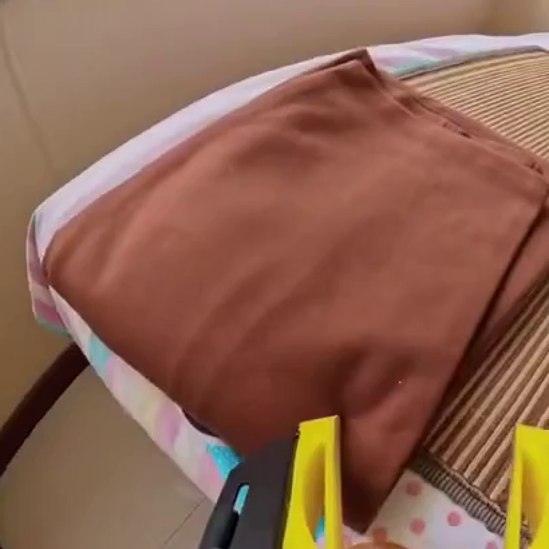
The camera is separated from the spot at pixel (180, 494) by 0.87 metres.
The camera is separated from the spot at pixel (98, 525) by 0.86 metres.
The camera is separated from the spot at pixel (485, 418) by 0.20 metres.
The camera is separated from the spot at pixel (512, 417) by 0.20 metres.
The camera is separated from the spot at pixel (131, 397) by 0.28 metres.
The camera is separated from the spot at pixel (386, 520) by 0.17 metres.
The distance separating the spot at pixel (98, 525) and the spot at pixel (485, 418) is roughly 1.05 metres.
